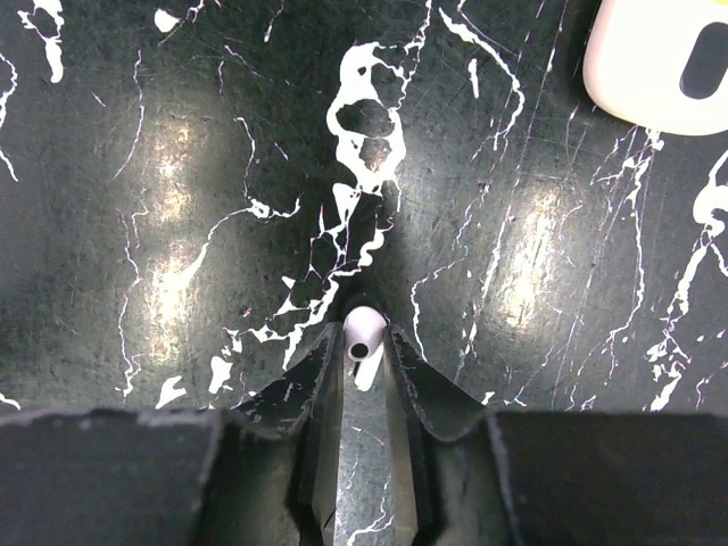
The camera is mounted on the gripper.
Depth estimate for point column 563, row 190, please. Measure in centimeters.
about 14.9 cm

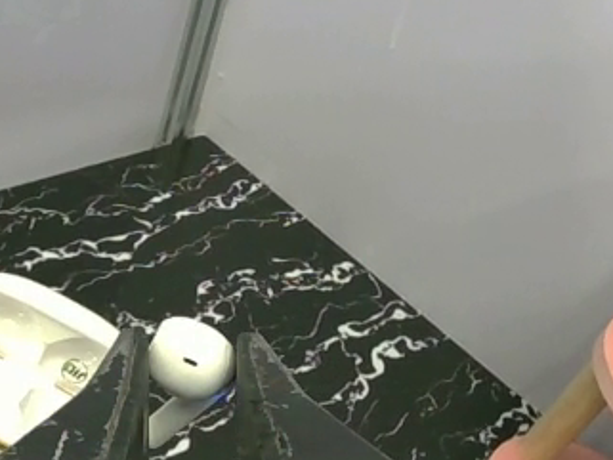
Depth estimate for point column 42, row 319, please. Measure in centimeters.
about 17.9 cm

